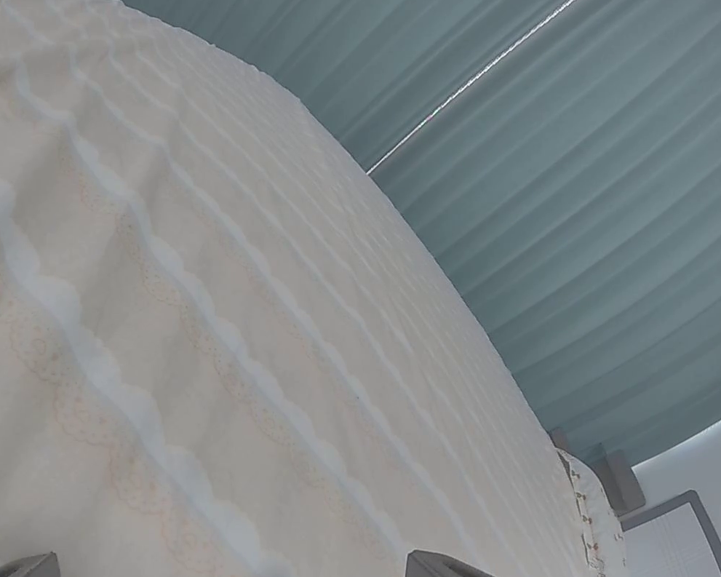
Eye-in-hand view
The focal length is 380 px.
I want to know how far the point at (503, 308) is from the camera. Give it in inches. 60.8 inches
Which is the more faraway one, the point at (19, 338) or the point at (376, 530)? the point at (376, 530)
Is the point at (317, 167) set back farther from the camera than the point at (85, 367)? yes
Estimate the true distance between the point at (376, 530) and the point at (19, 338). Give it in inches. 7.8 inches
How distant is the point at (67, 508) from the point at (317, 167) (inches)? 24.6 inches
